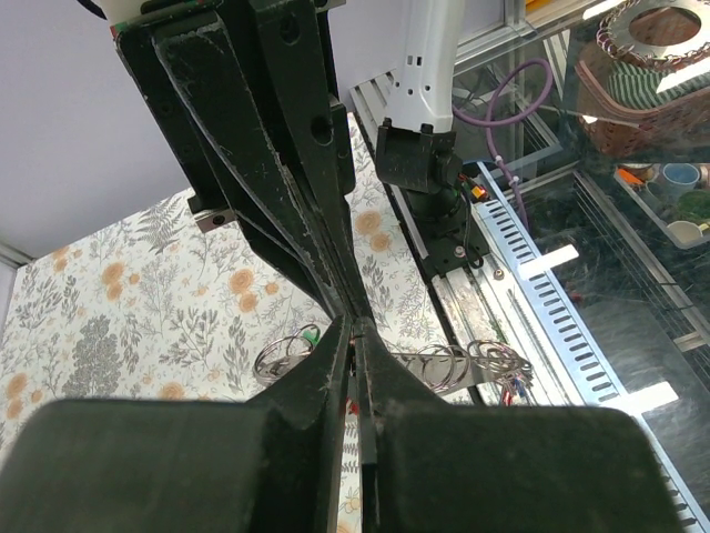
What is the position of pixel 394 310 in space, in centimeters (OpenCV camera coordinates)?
(4.5, 4.6, 52.9)

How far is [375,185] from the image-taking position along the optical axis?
636mm

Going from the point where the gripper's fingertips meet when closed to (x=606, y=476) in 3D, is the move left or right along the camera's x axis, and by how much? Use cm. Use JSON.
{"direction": "right", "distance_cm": 2.2}

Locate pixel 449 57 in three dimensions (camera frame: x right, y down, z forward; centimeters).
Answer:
(9.1, -21.2, 42.3)

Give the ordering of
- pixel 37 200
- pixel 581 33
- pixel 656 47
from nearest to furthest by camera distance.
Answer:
pixel 656 47 < pixel 581 33 < pixel 37 200

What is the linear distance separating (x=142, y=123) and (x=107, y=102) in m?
0.06

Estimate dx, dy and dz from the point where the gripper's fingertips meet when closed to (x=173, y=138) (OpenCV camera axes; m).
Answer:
(-0.064, -0.068, 0.008)

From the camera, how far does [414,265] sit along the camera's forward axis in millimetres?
552

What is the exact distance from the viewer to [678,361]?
409mm

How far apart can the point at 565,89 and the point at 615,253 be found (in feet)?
0.91

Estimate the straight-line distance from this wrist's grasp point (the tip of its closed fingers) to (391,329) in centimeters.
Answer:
37.6

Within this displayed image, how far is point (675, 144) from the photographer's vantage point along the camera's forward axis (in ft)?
1.69

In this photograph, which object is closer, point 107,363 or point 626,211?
point 626,211

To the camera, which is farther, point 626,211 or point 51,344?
point 51,344

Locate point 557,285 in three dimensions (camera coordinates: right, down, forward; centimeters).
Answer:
(22.4, 1.5, 48.1)

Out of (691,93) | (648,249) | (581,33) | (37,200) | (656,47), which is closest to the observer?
(648,249)

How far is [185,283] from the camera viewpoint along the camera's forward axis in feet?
2.17

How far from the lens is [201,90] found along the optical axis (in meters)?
0.13

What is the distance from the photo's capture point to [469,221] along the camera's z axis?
0.53 m

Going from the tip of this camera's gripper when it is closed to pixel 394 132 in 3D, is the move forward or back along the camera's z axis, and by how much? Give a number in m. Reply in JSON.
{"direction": "forward", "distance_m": 0.310}

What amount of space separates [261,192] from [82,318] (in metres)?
0.69

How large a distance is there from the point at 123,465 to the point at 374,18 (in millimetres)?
769

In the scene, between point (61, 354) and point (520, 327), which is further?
point (61, 354)

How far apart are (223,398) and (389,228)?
1.017 feet

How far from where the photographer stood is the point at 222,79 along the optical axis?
13.2 centimetres

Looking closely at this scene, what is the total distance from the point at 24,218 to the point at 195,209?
2.644ft

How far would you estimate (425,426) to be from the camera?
0.03 m
